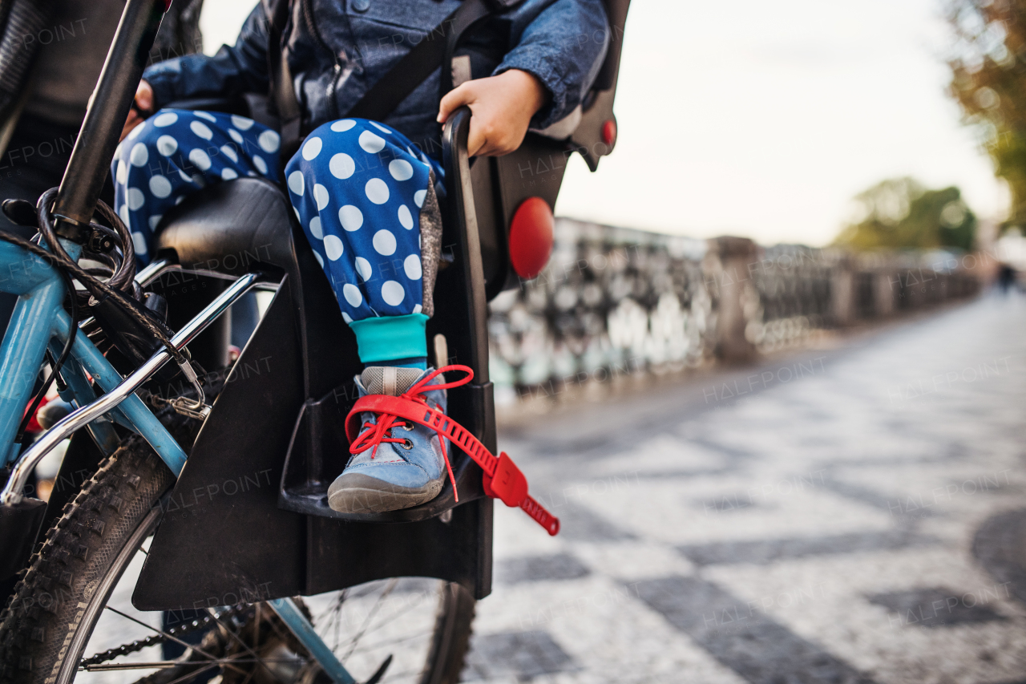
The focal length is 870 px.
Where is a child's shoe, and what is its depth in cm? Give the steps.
Location: (392, 453)
Edges: (376, 511), (414, 368)
Span in the image = sqrt((414 - 376)**2 + (511 - 368)**2) = 148 px
Real span ~ 12.9 cm
Depth = focal length * real span / span in the image = 870 * 12.9 / 148 = 75.8 cm
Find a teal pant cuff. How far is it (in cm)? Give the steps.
Location: (391, 337)
Edges: (356, 340), (425, 333)
Span in the image = sqrt((425 - 356)**2 + (340 - 333)**2) = 69 px
Real span ~ 6.3 cm
Depth = focal length * real span / span in the image = 870 * 6.3 / 69 = 79.4 cm
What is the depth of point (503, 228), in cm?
90.0
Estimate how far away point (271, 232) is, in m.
0.79
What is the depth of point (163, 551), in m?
0.73
